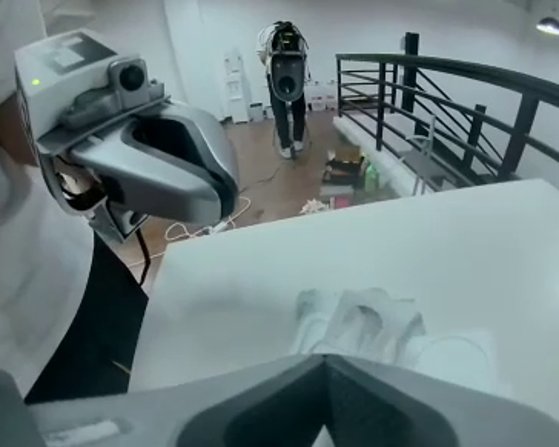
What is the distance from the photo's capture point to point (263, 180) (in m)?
2.261

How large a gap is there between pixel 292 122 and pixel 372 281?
2509 millimetres

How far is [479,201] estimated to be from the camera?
0.998ft

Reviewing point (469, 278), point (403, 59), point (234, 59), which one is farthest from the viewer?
point (234, 59)

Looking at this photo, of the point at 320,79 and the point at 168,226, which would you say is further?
the point at 320,79

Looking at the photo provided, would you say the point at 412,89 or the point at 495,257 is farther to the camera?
the point at 412,89

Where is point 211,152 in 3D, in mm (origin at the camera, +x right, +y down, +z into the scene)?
(-45, -46, 151)

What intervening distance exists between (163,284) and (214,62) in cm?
434.7

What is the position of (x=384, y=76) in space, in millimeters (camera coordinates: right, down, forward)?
(851, -1305, 1696)

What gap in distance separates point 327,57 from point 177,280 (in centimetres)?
436.8

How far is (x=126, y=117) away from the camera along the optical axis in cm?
16.6

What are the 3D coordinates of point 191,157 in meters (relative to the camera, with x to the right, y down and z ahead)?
(-0.063, -0.047, 0.163)

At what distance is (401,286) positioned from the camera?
9.09 inches

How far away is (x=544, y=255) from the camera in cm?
19.8

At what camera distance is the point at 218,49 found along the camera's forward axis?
341.8cm

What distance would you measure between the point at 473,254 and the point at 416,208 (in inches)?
4.54

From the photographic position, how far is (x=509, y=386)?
0.116 m

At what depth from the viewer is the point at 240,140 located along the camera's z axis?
3.248 m

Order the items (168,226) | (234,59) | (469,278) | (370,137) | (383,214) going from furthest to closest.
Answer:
(234,59), (370,137), (168,226), (383,214), (469,278)

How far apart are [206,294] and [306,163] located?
2263mm

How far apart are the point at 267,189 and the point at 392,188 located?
1087 millimetres

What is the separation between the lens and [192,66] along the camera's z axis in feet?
11.717

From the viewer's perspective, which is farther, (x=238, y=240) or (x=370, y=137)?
(x=370, y=137)
